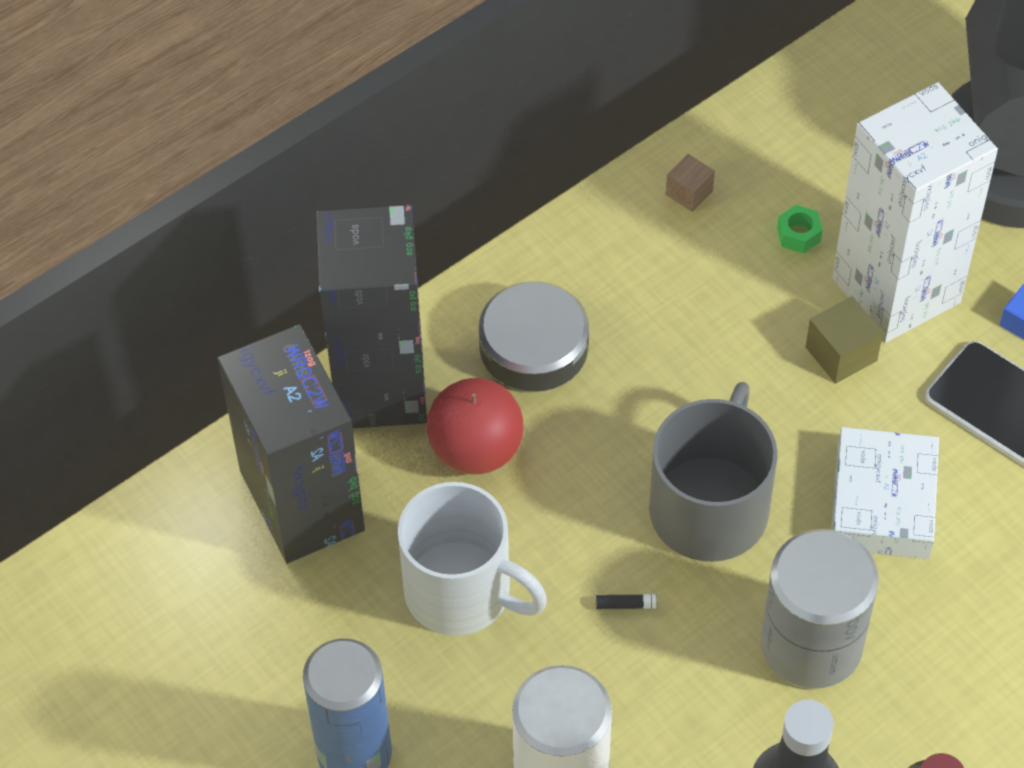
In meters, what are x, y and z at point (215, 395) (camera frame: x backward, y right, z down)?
(-2.132, -0.245, 0.009)

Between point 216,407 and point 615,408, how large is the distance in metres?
0.366

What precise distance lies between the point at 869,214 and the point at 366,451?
41.9cm

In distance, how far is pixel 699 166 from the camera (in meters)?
2.066

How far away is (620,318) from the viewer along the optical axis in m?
2.022

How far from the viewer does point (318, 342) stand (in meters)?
2.183

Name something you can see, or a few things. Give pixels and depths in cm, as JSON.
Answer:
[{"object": "box", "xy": [886, 491], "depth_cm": 190.2}]

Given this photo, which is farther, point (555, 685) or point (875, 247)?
point (875, 247)

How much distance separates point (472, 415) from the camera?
189.8 cm

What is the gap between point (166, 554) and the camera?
75.37 inches

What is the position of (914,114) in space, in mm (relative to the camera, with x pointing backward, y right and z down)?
(-1875, 293, -196)

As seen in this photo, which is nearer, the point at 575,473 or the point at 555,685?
the point at 555,685

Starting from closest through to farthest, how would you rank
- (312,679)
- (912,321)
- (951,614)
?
1. (312,679)
2. (951,614)
3. (912,321)

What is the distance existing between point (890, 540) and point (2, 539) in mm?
709

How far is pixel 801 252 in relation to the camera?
205.2 centimetres

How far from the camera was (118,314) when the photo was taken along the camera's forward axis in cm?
195.7

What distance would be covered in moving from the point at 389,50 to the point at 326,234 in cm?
115.6

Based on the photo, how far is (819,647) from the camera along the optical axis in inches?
70.45
